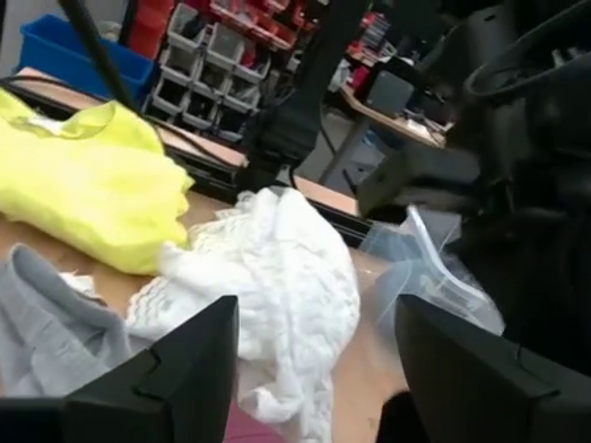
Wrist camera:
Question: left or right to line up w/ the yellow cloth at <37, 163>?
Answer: left

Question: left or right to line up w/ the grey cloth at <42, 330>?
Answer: left

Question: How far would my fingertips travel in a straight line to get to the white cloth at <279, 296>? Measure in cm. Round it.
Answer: around 26 centimetres

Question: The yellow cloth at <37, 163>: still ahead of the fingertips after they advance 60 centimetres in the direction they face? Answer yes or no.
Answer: no

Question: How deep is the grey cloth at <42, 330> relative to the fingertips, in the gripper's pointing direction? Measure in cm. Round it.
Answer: around 15 centimetres

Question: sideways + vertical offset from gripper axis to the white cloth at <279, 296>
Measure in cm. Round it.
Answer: 1 centimetre left, 12 centimetres down

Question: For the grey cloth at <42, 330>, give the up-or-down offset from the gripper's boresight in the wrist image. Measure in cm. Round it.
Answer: 11 centimetres down

